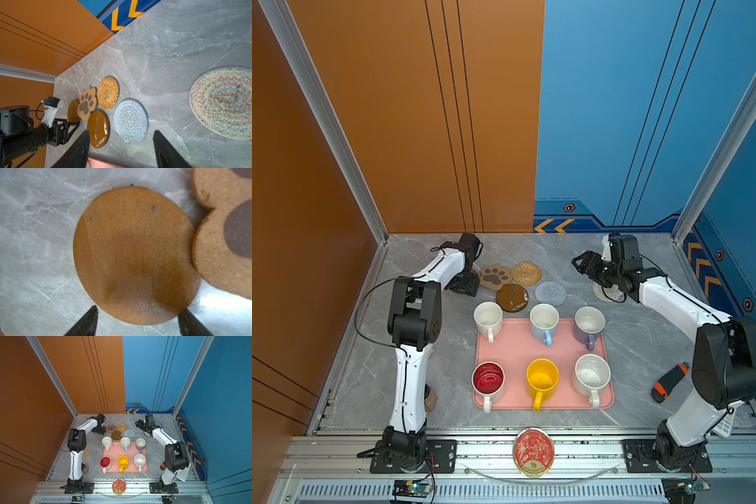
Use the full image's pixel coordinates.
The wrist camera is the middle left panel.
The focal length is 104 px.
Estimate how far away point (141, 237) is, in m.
0.078
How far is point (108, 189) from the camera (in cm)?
8.4
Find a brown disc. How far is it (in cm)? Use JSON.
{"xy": [131, 251], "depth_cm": 8.2}
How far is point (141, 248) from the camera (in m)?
0.079
